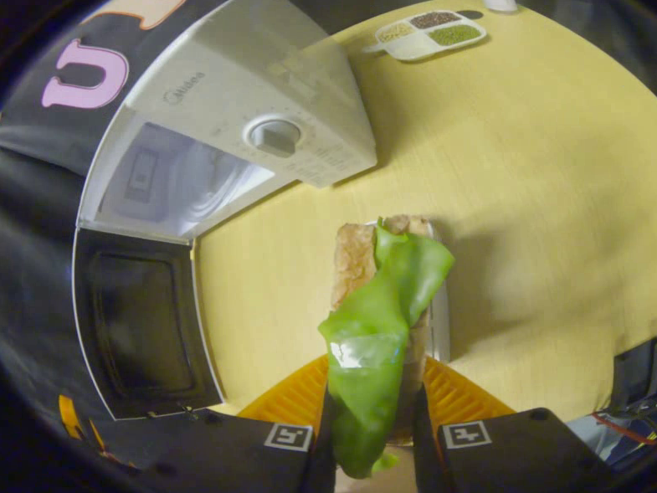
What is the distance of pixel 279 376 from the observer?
33.5 centimetres

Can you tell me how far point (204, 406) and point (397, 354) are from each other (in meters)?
0.464

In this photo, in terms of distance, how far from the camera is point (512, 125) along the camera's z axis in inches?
7.94

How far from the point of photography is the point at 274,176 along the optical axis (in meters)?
0.325

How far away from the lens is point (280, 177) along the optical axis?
328 mm

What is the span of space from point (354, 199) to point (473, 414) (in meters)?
0.269

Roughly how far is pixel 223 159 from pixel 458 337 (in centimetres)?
43.2

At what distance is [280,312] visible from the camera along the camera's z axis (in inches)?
13.63

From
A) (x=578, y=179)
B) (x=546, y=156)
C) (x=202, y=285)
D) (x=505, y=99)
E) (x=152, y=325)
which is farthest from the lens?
(x=202, y=285)

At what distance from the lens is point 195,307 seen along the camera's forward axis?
1.471 feet

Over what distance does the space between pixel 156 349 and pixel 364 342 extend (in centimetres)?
44.5

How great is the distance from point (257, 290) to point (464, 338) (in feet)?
0.931

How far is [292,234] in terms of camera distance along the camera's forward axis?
1.149 feet

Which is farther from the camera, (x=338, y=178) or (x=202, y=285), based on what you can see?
(x=202, y=285)

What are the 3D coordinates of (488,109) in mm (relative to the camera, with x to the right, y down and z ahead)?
(168, -175, 217)

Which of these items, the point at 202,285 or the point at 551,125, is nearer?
the point at 551,125

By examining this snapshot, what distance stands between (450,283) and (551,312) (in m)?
0.105

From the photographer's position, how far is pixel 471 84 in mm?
228

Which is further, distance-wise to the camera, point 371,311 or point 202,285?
point 202,285

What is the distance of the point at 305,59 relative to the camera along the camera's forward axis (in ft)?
0.602

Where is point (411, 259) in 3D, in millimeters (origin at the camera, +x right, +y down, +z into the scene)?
(33, 6, 103)

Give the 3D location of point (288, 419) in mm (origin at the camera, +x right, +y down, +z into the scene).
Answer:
(-18, 72, 78)

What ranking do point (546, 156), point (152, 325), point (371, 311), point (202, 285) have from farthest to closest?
point (202, 285) > point (152, 325) > point (546, 156) > point (371, 311)
